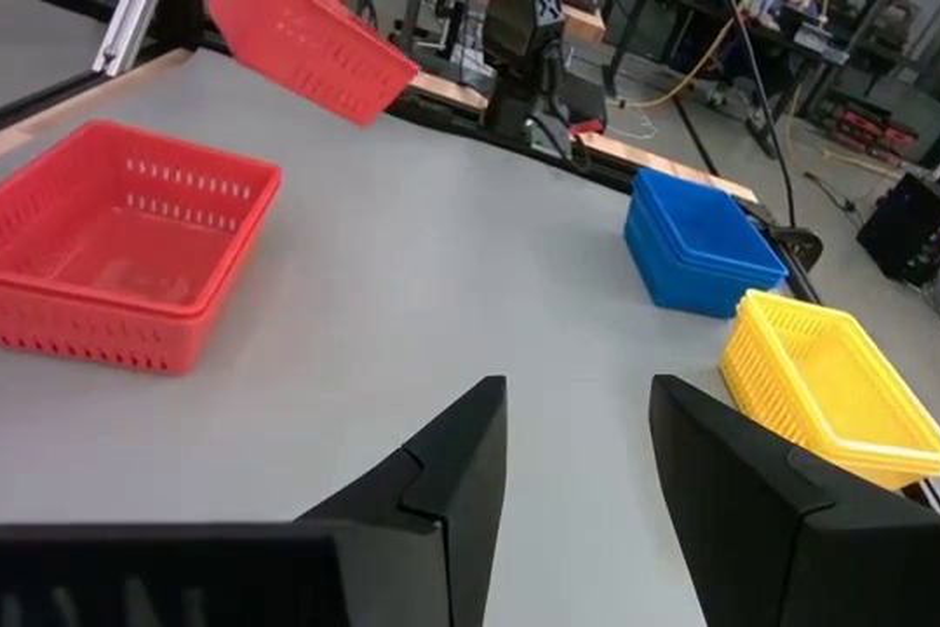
[INFO] estimated depth of the red basket at [122, 220] (cm): 36
[INFO] distance from fingertips to the yellow basket at [853, 406] (cm): 42
[INFO] the red basket at [122, 220] offset from gripper (L/R) (cm): left: 28
